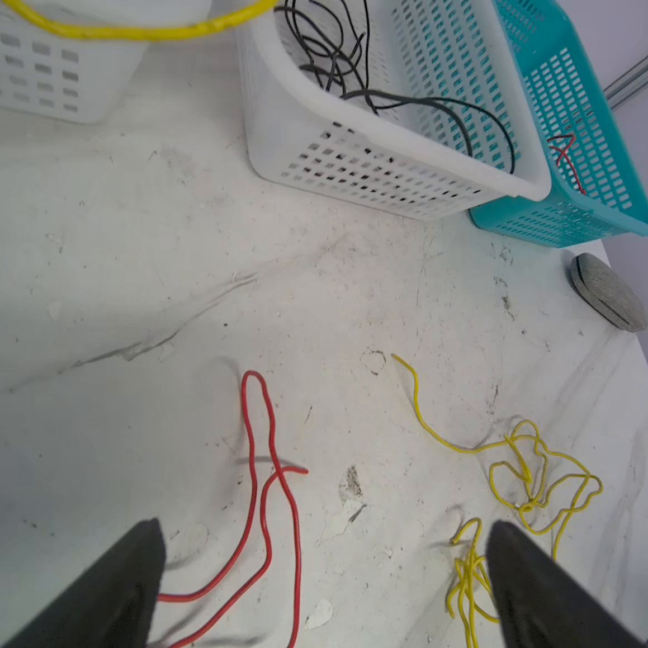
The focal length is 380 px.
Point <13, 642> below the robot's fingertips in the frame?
yes
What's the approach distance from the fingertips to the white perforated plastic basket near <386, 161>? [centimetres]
21.4
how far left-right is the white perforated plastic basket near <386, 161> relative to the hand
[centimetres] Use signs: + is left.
-4.1
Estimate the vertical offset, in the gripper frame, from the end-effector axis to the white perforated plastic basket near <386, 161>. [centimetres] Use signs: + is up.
6.8
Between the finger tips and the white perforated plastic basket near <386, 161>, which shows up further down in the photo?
the finger tips
